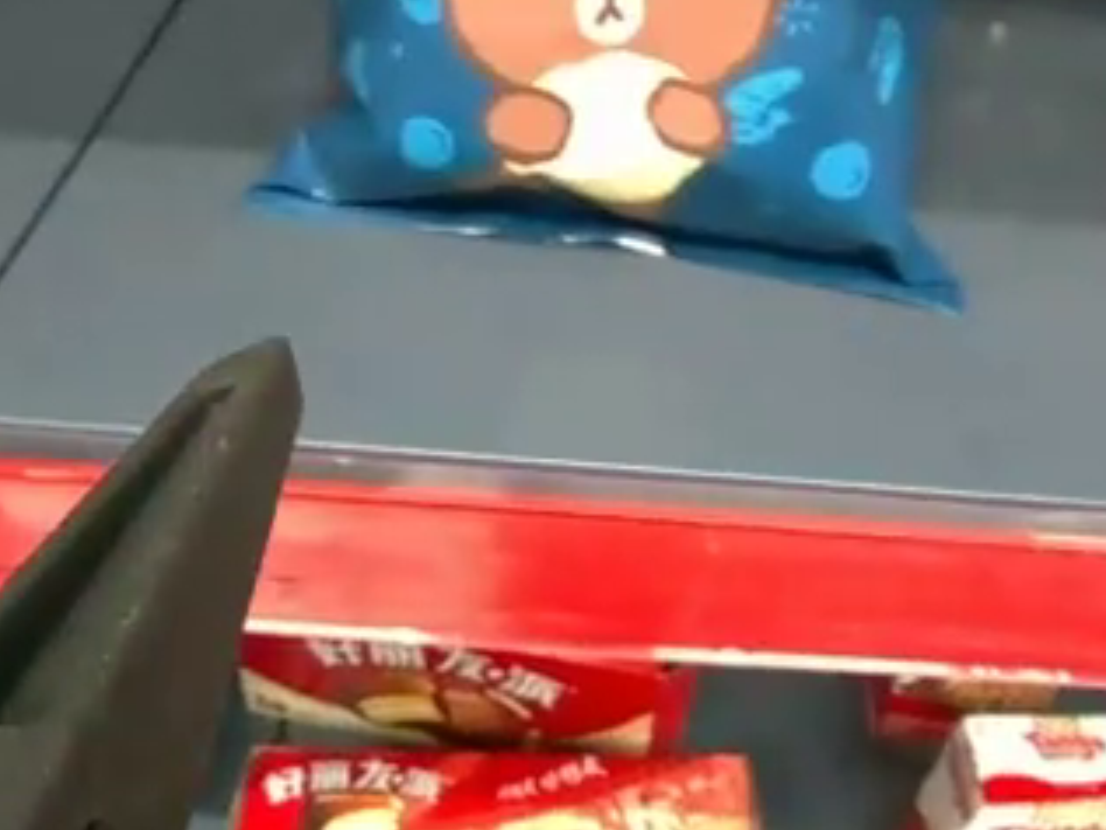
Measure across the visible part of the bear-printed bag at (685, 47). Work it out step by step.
Real size ≈ 14.5 cm
Endpoints: (337, 47), (922, 47)
Apparent size = 922 - 337 = 585 px
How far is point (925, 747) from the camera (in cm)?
64.8
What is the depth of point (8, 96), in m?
0.354
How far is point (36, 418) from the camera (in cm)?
26.2
